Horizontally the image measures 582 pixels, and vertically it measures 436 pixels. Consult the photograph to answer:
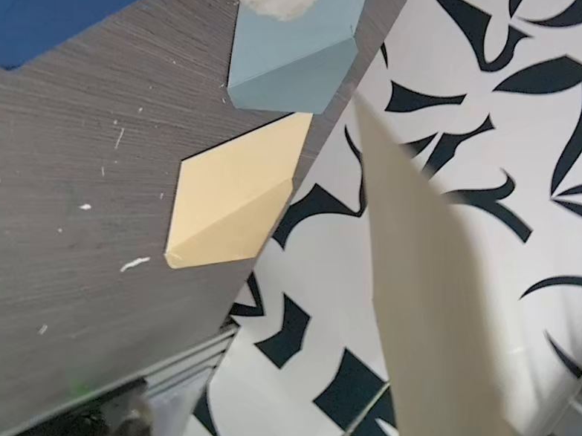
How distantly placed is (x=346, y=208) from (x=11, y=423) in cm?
47.9

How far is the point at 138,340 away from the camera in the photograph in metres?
0.58

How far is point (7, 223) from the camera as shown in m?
0.33

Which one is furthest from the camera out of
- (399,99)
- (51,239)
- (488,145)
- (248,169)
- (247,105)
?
(399,99)

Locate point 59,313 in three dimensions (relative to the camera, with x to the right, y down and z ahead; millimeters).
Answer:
(-193, 72, 433)

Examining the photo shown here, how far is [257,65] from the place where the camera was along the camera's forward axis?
0.45m

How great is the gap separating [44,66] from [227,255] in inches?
15.16

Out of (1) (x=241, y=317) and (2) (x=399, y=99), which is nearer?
(2) (x=399, y=99)

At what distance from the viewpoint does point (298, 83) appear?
507 millimetres

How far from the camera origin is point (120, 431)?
0.297ft

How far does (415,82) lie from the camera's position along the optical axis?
2.344ft

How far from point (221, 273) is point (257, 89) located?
0.28 metres

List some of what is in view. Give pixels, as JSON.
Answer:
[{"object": "cream sheet", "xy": [450, 355]}]

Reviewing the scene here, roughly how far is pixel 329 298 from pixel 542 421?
0.32 m

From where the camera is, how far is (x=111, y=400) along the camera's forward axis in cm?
59.1

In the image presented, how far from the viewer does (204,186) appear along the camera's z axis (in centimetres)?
50.2

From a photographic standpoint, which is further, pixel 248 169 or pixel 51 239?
pixel 248 169

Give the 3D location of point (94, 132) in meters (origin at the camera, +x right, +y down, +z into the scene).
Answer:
(-0.134, -0.057, 0.342)
